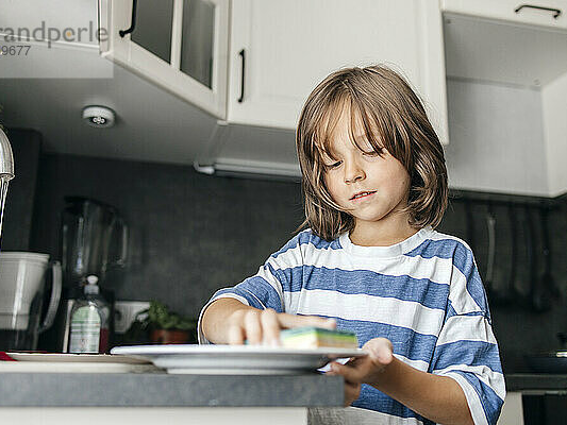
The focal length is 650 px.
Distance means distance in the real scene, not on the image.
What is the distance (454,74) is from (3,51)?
139cm

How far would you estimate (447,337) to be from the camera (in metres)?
0.87

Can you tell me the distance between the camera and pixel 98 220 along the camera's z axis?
1686 millimetres

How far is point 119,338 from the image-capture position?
5.45ft

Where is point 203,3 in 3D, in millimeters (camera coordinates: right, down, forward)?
(-191, -501, 1562)

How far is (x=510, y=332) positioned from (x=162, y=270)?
3.48ft

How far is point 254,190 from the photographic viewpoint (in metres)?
1.91

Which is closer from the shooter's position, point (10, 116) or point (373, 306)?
point (373, 306)

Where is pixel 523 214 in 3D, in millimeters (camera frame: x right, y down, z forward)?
(772, 5, 2113)

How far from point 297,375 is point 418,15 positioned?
1.49 m

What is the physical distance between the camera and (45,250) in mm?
1674

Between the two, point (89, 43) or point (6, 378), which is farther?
point (89, 43)

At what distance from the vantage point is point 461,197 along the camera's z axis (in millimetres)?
2043

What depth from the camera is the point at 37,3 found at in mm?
1132

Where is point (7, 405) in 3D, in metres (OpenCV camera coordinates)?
(-0.19, 0.13, 0.44)

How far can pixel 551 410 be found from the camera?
1492mm

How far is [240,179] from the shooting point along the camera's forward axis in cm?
191

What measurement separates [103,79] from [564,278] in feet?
5.08

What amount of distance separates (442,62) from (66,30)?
99 cm

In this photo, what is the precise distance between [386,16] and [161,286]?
0.94m

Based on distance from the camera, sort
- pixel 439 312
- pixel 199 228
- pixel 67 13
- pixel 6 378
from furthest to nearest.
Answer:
pixel 199 228 → pixel 67 13 → pixel 439 312 → pixel 6 378

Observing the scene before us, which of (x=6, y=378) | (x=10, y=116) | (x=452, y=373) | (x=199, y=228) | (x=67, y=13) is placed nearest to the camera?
(x=6, y=378)

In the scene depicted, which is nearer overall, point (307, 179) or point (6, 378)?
point (6, 378)
